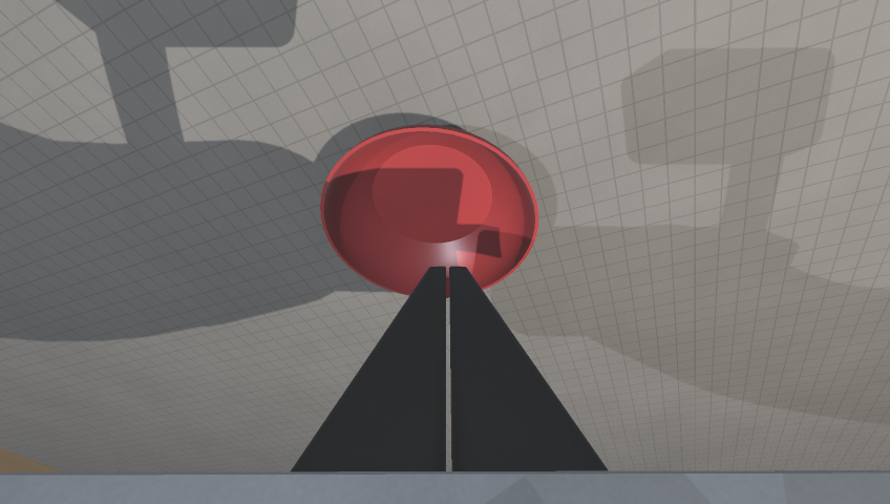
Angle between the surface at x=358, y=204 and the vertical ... 50 degrees
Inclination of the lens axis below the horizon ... 47 degrees
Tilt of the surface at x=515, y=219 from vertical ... 43 degrees
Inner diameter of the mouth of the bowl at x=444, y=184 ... 82 millimeters
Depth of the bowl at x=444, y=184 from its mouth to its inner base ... 19 millimeters
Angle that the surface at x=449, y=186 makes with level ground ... 0 degrees
